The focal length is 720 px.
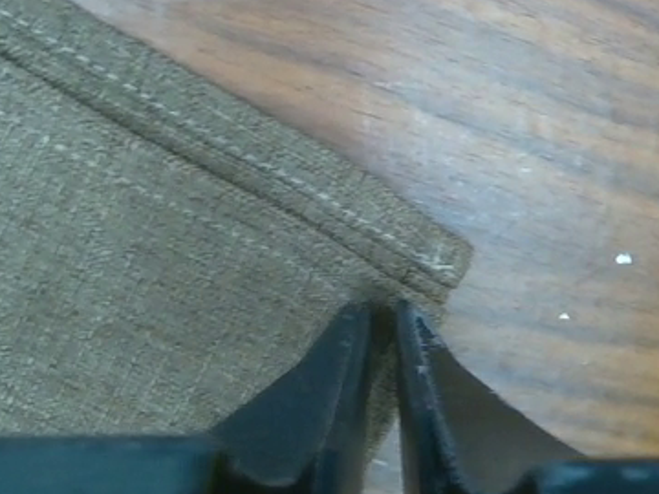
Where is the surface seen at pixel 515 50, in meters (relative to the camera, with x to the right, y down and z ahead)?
(0.038, -0.040, 0.144)

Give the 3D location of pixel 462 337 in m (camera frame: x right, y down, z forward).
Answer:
(0.029, 0.020, 0.158)

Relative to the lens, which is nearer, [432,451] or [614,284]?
[432,451]

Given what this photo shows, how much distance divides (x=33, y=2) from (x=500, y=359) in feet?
0.390

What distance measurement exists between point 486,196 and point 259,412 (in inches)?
3.10

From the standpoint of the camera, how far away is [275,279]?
151mm

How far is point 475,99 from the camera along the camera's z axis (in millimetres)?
146

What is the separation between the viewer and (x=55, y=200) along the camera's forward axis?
0.473ft

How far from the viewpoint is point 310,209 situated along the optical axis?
0.148m

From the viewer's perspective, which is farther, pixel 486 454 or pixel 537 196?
pixel 537 196

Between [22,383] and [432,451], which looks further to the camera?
[22,383]

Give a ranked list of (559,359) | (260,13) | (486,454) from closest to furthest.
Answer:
(486,454) → (260,13) → (559,359)

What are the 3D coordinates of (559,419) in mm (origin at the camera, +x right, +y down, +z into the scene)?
(53, 40, 164)

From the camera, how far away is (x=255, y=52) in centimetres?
14.1

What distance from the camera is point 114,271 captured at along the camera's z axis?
148 mm

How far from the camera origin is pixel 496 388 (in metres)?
0.161

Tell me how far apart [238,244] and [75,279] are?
33 millimetres

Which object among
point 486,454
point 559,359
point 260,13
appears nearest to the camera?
point 486,454

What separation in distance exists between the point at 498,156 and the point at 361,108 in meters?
0.031

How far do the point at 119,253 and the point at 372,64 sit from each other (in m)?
0.063

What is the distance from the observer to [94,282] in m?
0.148

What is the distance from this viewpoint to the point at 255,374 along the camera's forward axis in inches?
6.10
